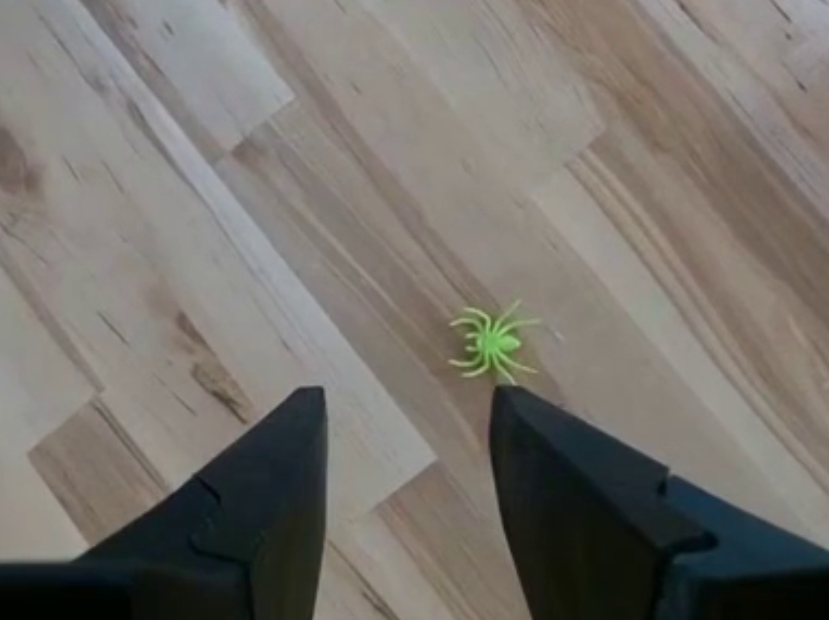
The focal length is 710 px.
lateral move to align with the small yellow-green plastic spider at pixel <495, 341>:
right 0.044m
axial distance tip to the small yellow-green plastic spider at pixel <495, 341>:
0.146m
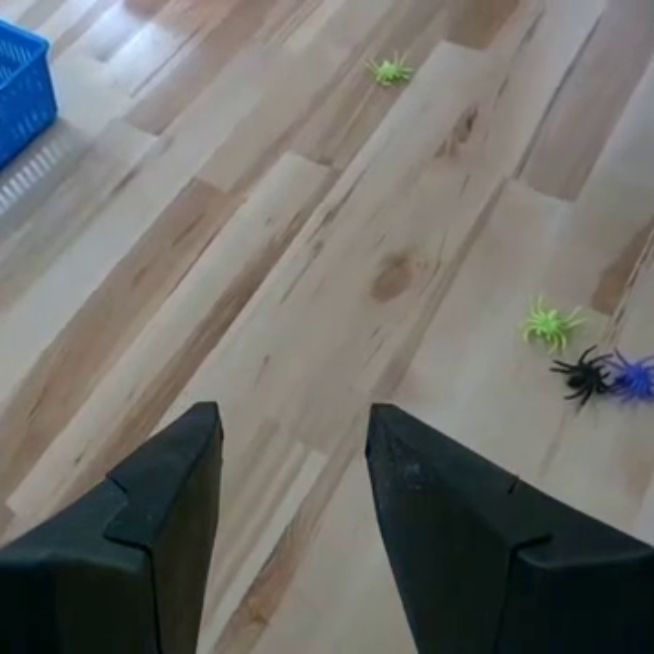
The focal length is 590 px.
lateral move to align with the purple spider at pixel <636, 373>:
right 0.188m
axial distance tip to the purple spider at pixel <636, 373>:
0.176m
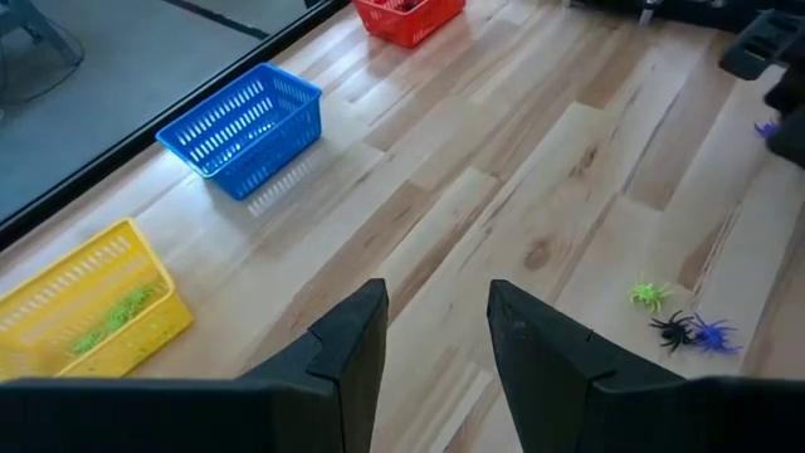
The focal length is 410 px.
lateral move to align with the green spider at pixel <647, 295>:
right 0.178m
axial distance tip to the tiny black spider at pixel <674, 329>:
0.160m
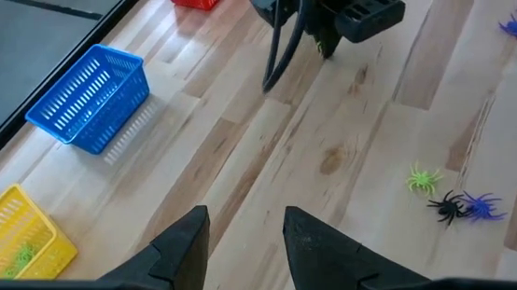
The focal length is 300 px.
lateral move to align with the yellow basket at pixel <13, 226>:
left 0.270m
axial distance tip to the blue basket at pixel <88, 104>:
0.387m
